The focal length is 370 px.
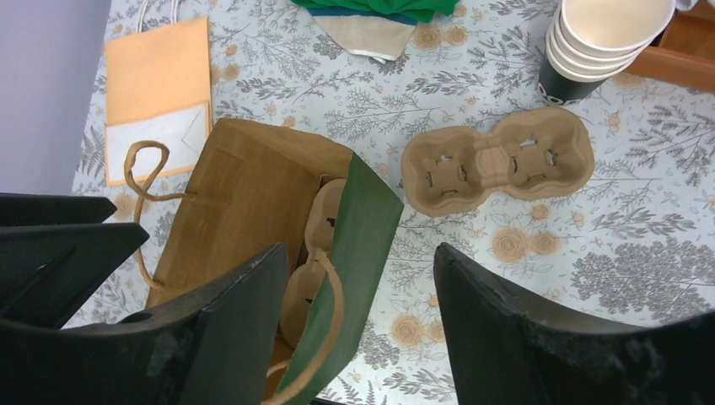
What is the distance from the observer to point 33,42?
59.8cm

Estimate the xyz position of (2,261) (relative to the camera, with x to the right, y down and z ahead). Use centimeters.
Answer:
(-16.4, 2.5, 16.5)

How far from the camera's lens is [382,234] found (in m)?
0.41

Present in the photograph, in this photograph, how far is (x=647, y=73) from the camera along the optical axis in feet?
1.45

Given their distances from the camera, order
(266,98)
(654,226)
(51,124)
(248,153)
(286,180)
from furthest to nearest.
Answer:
1. (51,124)
2. (266,98)
3. (654,226)
4. (286,180)
5. (248,153)

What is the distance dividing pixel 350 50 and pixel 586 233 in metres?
0.40

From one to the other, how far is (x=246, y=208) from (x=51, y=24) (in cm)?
59.9

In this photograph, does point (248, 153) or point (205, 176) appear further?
point (248, 153)

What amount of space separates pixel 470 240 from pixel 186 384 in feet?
1.46

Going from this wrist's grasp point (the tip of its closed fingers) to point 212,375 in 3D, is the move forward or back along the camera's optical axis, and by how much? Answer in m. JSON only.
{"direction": "back", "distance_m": 0.071}

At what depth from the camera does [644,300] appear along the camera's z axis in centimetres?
42.1

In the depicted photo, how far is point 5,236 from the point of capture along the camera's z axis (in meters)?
0.16

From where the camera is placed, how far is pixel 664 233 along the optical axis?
0.42 m

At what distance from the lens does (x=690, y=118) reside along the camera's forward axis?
435mm

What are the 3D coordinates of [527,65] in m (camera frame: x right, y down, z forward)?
(0.224, -0.191, 0.488)

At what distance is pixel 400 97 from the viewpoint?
0.52 metres

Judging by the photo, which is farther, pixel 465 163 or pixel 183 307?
pixel 465 163

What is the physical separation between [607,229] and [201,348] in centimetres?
49.5

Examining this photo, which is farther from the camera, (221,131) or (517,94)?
(517,94)

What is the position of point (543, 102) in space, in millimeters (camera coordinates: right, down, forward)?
(240, -137, 476)

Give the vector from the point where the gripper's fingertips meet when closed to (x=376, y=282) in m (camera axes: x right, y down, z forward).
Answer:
(0.020, 0.077, 0.313)

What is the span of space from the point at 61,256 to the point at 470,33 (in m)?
0.53

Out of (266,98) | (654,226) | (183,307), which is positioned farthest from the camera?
(266,98)

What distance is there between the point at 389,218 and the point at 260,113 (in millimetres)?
290

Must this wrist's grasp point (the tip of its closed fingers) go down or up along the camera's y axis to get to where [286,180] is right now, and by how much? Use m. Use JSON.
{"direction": "up", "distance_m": 0.047}

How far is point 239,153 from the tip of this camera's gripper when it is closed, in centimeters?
20.0

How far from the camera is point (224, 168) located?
0.30 m
